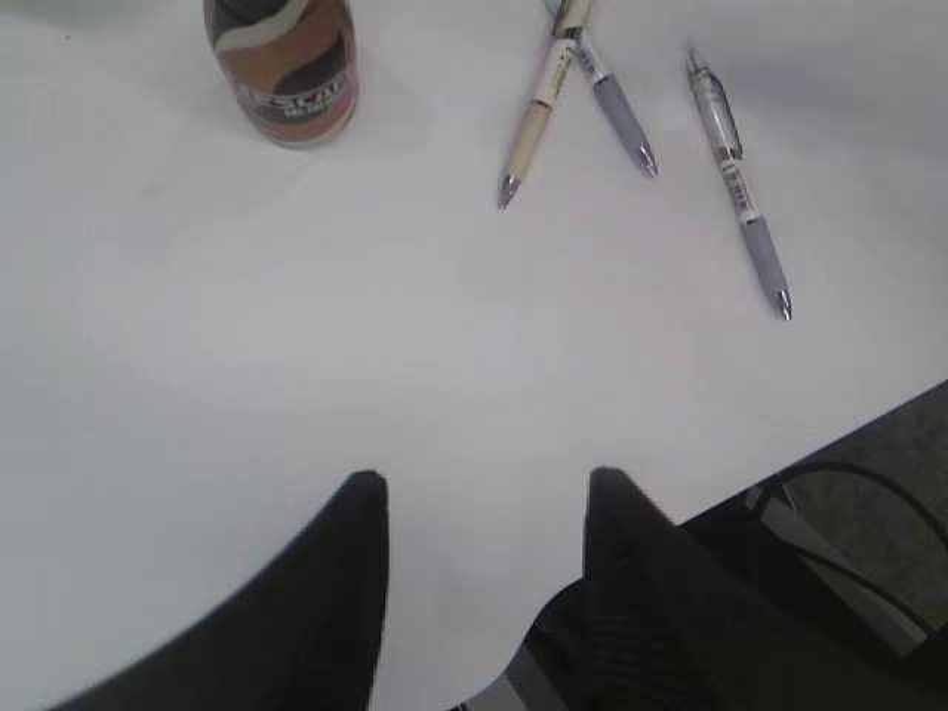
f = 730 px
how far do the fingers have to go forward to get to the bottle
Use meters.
0.190 metres

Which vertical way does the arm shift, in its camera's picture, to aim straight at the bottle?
up

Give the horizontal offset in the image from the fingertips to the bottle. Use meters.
0.074 metres left

